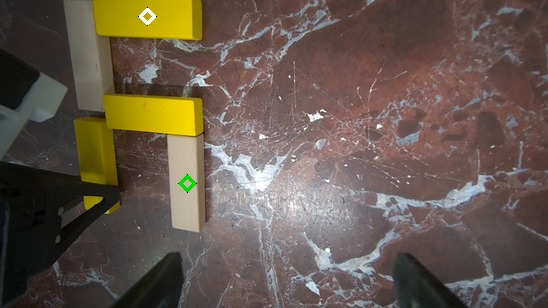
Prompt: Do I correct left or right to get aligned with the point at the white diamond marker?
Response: left

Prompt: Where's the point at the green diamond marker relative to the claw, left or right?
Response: left

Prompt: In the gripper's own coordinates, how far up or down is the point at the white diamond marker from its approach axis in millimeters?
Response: up: 75

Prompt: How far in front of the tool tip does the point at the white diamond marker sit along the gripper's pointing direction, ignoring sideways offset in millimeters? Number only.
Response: 148

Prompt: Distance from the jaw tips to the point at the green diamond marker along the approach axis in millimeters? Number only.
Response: 113

